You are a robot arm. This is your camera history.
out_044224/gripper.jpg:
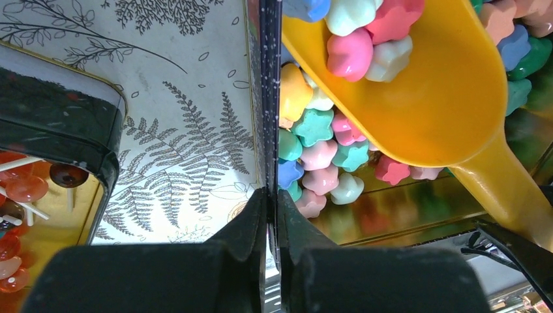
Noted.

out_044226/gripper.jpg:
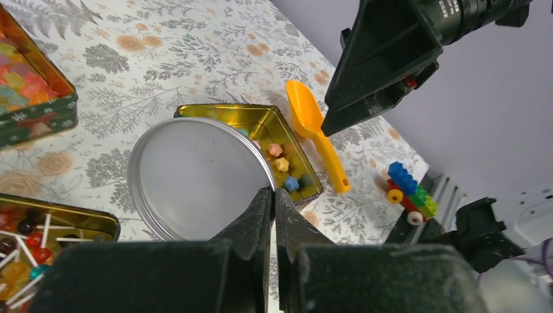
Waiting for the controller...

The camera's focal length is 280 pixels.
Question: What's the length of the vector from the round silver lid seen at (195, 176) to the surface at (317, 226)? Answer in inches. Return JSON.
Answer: {"value_in": 12.3}

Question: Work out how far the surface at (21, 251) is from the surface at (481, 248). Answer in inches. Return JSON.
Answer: {"value_in": 21.7}

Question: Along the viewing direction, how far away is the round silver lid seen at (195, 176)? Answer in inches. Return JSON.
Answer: {"value_in": 6.0}

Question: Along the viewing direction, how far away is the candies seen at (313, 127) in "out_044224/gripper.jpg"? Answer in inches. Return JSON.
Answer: {"value_in": 5.4}

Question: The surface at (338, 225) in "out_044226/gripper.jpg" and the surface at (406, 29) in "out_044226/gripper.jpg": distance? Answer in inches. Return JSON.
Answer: {"value_in": 12.9}

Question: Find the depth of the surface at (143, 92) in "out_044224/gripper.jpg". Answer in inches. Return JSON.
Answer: {"value_in": 5.2}

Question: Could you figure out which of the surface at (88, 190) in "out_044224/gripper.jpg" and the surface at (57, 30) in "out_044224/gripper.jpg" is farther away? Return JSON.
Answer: {"value": "surface at (88, 190) in \"out_044224/gripper.jpg\""}

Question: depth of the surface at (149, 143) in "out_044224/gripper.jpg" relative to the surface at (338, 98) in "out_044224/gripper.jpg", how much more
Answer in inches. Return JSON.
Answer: {"value_in": 1.5}

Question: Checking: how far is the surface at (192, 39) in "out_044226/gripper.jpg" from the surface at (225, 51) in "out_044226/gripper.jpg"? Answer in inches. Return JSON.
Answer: {"value_in": 2.7}

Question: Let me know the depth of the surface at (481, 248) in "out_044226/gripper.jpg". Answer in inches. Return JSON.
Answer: {"value_in": 16.2}

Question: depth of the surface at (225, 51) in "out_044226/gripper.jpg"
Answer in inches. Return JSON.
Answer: {"value_in": 22.7}

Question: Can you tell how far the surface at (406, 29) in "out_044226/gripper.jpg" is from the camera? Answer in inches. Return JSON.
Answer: {"value_in": 7.7}

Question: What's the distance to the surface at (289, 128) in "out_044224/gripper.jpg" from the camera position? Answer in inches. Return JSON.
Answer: {"value_in": 5.5}

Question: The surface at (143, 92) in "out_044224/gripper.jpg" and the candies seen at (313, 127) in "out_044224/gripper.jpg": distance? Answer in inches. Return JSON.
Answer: {"value_in": 3.3}

